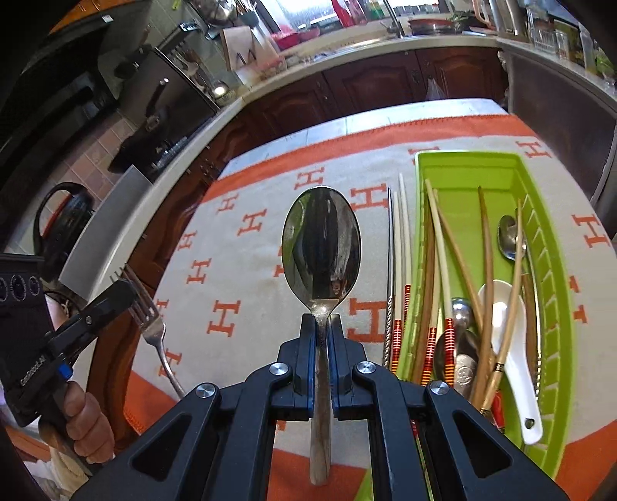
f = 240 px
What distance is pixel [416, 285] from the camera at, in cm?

13.8 centimeters

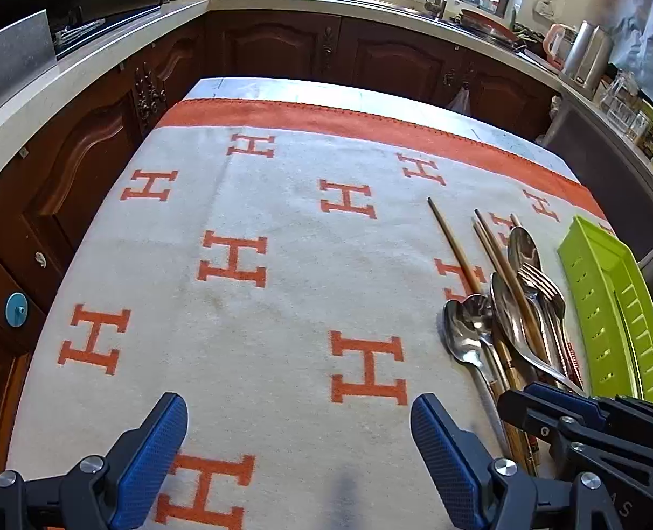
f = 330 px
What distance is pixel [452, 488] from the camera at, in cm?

7.3 centimeters

